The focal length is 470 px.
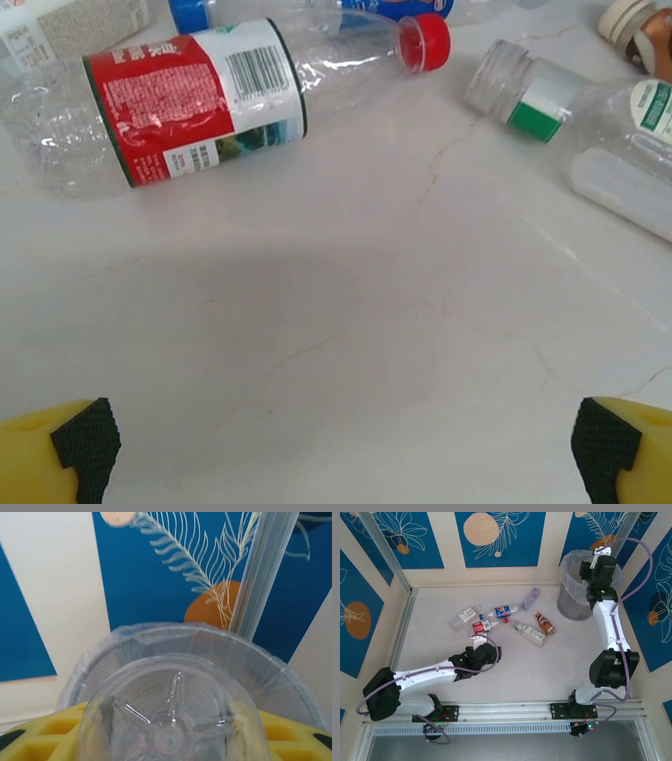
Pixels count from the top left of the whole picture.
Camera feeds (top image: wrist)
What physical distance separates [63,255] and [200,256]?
2.52 inches

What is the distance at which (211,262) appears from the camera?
23.1 cm

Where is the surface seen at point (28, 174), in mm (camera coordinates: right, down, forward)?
(-158, -40, 237)

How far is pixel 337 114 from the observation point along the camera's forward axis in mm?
283

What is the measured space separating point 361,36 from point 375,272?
14.2cm

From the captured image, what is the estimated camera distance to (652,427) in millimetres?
75

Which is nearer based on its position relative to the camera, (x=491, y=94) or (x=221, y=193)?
(x=221, y=193)

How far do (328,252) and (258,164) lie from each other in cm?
6.5

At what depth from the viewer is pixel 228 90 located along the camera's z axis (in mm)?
213

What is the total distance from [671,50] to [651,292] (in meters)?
0.170

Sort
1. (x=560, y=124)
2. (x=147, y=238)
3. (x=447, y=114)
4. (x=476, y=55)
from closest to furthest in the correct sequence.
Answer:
(x=147, y=238), (x=560, y=124), (x=447, y=114), (x=476, y=55)

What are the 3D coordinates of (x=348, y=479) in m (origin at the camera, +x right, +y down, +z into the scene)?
(0.005, 0.097, 0.199)

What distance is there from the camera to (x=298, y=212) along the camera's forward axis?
25.0 centimetres

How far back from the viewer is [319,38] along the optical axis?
0.252 metres

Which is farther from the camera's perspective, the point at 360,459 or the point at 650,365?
the point at 650,365

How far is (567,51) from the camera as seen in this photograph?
339mm

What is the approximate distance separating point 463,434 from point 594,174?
0.166 metres

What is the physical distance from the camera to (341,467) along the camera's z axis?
0.201 m

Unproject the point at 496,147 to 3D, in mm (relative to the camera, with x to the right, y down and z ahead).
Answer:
(99, -65, 290)

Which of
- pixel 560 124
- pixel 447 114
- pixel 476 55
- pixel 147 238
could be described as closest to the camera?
pixel 147 238

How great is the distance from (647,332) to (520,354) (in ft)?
0.252

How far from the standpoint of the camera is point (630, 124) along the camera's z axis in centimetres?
23.4
